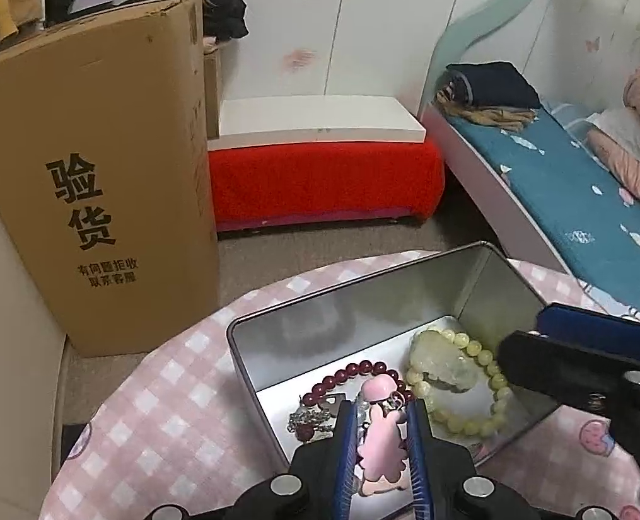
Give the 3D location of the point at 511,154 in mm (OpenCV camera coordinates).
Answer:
(574, -345, 1079)

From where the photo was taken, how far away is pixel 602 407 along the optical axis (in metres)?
0.078

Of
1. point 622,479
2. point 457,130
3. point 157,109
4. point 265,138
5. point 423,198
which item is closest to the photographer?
point 622,479

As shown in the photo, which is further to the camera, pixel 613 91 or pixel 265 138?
pixel 613 91

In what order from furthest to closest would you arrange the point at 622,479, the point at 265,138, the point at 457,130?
1. the point at 457,130
2. the point at 265,138
3. the point at 622,479

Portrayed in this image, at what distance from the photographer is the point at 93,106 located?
54.3cm

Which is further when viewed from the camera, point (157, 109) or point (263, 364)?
point (157, 109)

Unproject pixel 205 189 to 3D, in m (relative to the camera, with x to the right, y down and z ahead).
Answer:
(-0.288, -0.179, 0.936)

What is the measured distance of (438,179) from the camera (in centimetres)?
128.2

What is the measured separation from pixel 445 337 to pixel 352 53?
1.317 m

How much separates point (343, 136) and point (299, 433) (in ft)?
3.561

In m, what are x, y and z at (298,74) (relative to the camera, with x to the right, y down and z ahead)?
(-0.098, -0.670, 1.296)

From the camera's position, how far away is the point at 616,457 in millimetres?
169

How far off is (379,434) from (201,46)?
906 mm

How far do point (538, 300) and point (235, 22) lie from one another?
1.122 m

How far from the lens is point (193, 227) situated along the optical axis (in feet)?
2.624

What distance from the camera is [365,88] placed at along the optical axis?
1.378m

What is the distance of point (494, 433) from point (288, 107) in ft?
4.106

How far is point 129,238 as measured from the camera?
0.757m

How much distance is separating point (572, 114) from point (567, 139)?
0.202 meters

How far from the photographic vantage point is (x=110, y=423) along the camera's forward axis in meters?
0.182

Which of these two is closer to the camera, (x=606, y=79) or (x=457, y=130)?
(x=457, y=130)

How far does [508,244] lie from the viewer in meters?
0.992
